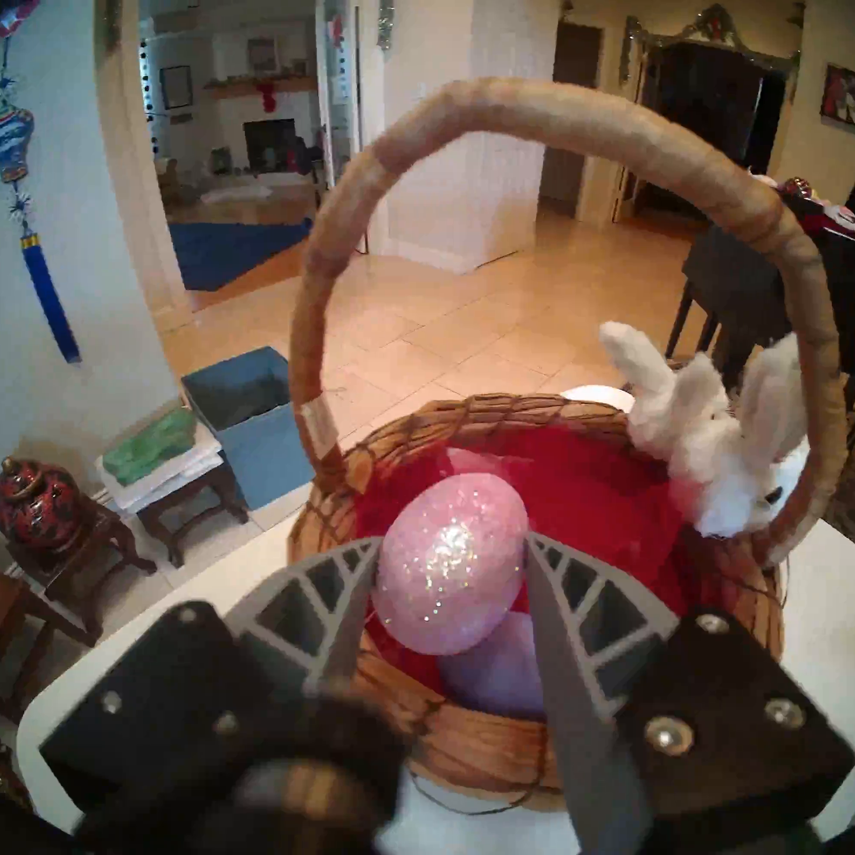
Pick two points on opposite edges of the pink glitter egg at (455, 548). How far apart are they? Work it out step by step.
Actual size ≈ 5.4 cm
Opposite edges: (433, 655), (471, 472)
Size in the image = √((471 − 433)² + (655 − 472)²) = 187 px
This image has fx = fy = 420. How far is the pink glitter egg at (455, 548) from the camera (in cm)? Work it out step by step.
Depth = focal length × actual size / size in the image = 420 × 5.4 / 187 = 12.1 cm
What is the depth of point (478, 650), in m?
0.149
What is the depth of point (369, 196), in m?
0.116
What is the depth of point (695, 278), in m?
1.319
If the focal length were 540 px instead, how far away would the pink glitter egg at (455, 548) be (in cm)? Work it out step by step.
Depth = focal length × actual size / size in the image = 540 × 5.4 / 187 = 15.6 cm
